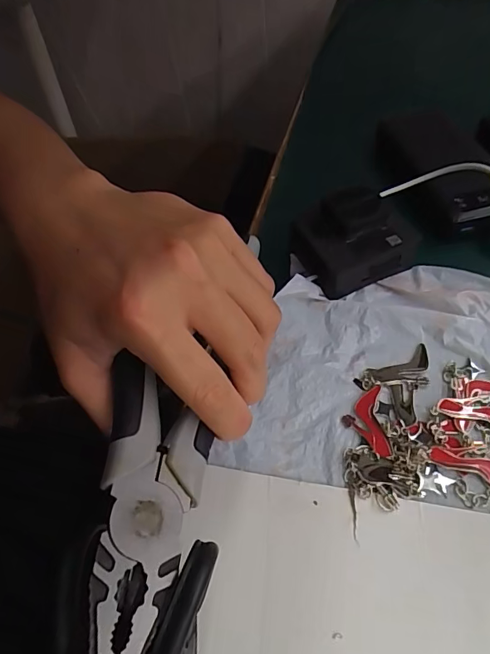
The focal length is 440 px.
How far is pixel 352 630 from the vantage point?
0.22 meters

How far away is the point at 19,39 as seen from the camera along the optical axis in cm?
76.6

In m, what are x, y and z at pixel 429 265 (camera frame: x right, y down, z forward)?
(0.143, -0.048, 0.342)

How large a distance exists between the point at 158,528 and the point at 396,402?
184 mm

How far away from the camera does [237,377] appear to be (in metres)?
0.18

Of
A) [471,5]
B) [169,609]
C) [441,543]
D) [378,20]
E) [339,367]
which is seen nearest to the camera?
[169,609]

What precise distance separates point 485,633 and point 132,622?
0.18m

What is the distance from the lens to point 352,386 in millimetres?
293

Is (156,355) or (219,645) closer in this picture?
(156,355)

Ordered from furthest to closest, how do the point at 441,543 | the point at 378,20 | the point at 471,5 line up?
the point at 378,20, the point at 471,5, the point at 441,543

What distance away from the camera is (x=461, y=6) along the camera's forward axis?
664 millimetres

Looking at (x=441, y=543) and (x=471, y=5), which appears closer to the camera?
(x=441, y=543)

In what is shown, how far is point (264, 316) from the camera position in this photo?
189 millimetres

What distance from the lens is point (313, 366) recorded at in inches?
11.74

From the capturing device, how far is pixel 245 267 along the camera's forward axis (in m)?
0.19

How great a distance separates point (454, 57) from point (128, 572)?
921 mm

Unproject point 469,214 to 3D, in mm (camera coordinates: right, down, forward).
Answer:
(178, -89, 350)

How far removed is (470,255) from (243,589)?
0.983 feet

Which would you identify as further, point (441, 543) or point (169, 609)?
point (441, 543)

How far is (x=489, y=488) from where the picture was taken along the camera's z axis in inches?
9.77

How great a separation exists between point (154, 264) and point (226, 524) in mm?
158

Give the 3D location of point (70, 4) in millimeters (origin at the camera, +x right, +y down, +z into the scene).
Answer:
(-340, -629, 857)

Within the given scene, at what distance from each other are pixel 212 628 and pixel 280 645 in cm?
3.3
